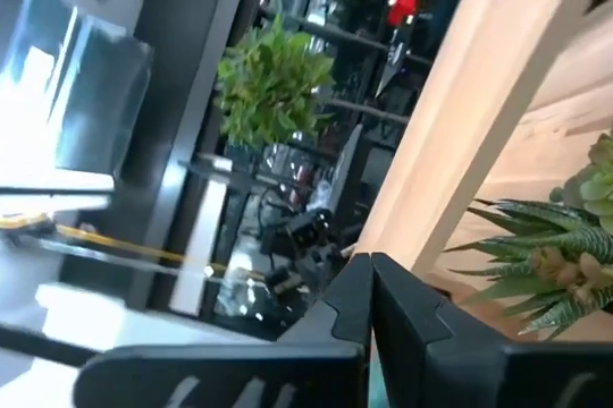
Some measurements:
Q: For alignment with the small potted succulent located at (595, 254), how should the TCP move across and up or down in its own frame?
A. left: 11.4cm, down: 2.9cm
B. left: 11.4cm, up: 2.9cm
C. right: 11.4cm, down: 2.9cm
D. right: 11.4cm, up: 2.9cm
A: C
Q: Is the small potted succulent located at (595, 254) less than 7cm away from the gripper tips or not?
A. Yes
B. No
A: B
